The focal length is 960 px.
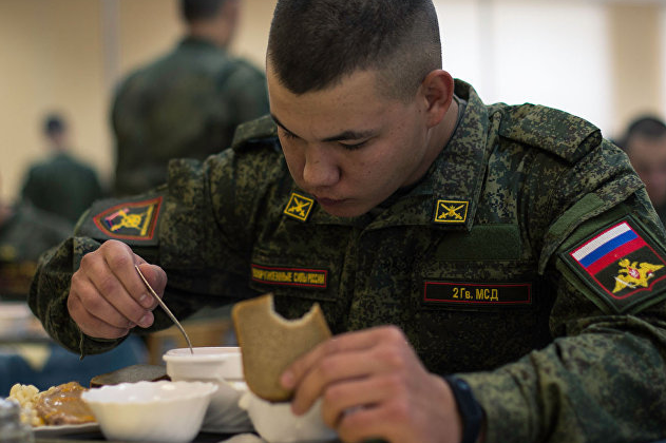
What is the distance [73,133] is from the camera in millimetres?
8854

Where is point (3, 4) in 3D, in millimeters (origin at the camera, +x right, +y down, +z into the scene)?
(-3015, -1988, 8543)

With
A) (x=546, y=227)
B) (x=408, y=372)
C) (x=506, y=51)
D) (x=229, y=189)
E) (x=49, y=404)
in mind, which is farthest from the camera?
(x=506, y=51)

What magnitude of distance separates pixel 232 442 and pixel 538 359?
1.09 ft

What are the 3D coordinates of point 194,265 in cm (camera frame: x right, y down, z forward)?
(-22, 7, 151)

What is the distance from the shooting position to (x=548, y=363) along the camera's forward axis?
3.34 feet

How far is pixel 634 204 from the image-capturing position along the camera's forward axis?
1.21 meters

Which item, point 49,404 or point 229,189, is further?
point 229,189

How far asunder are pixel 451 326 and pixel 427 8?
43 centimetres

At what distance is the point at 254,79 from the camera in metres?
3.66

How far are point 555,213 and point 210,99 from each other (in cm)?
256

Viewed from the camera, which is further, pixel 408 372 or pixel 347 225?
pixel 347 225

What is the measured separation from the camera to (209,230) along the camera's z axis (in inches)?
59.8

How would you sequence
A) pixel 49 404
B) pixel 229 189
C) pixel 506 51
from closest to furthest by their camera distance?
1. pixel 49 404
2. pixel 229 189
3. pixel 506 51

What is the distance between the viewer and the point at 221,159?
1.56m

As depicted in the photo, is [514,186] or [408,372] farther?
[514,186]

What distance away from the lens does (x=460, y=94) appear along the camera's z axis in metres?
1.48

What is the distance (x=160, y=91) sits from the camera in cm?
375

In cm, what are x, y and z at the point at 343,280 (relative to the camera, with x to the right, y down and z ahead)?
(1, 8, 138)

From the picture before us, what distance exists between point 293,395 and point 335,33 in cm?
45

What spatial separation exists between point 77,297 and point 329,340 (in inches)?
17.8

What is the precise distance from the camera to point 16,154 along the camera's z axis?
865 centimetres

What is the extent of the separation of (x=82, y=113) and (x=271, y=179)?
7.78 meters
